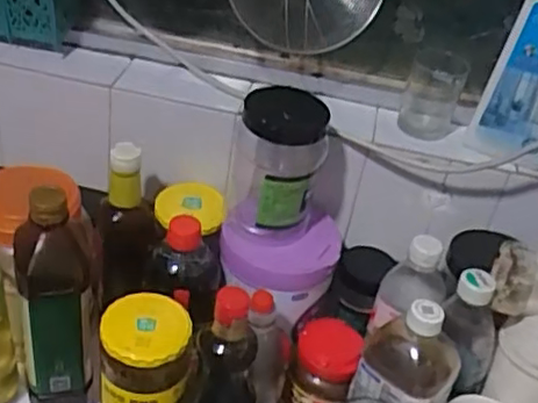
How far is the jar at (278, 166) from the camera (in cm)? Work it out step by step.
Endpoints: (295, 87), (260, 228)
Physical size ≈ 15.1 cm
Size in the image = sqrt((295 - 260)^2 + (228 - 87)^2) = 145 px
Focal length ≈ 690 px
Distance from the camera = focal length * physical size / size in the image = 690 * 15.1 / 145 = 71.9 cm
